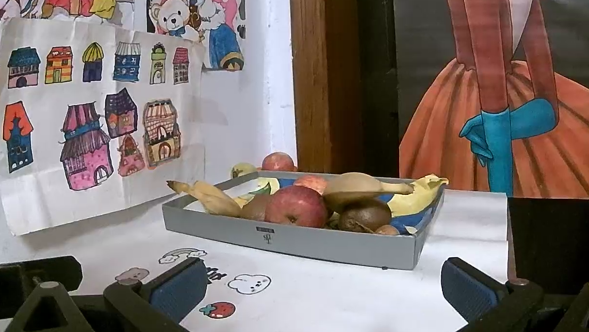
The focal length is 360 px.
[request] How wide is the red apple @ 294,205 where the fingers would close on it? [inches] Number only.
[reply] 1.7
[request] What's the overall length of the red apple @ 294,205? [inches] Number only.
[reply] 2.6
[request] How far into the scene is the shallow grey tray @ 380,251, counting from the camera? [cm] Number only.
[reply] 34.6
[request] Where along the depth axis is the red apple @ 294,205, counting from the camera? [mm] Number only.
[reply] 390
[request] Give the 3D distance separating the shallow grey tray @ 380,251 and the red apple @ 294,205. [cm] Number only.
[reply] 10.6
